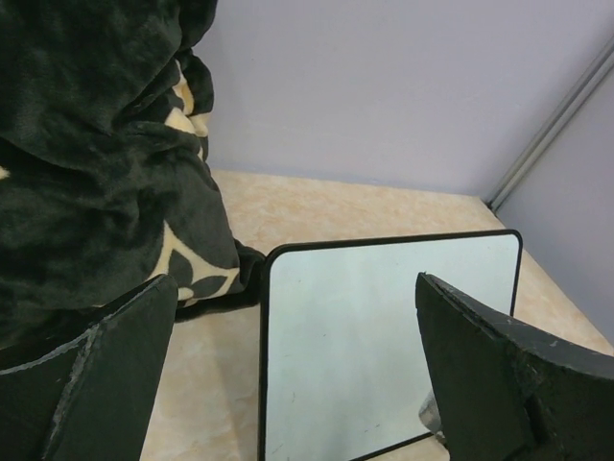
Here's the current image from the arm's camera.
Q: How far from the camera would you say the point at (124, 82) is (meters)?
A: It's roughly 0.309 meters from the lens.
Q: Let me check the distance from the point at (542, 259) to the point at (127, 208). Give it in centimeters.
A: About 85.9 centimeters.
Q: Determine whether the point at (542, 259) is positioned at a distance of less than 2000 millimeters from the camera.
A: yes
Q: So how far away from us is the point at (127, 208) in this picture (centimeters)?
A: It's about 33.5 centimeters away.
